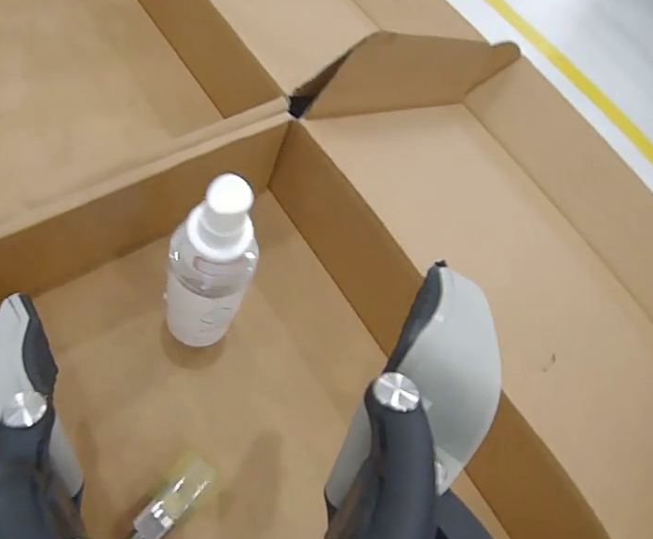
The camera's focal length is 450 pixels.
point (x=201, y=452) depth from viewpoint: 0.235 metres
viewer distance to point (x=194, y=127): 0.320 metres
point (x=551, y=92) distance from viewpoint: 0.392 metres
